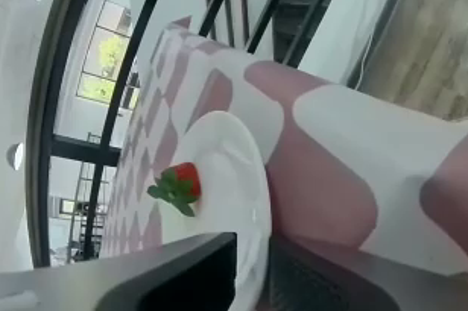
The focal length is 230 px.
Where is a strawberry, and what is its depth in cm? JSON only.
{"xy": [180, 188], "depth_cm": 16.0}
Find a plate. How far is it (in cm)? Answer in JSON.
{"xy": [222, 170], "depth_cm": 15.2}
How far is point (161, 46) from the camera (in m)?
0.484
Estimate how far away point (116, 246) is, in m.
0.482
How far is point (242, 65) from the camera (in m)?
0.186
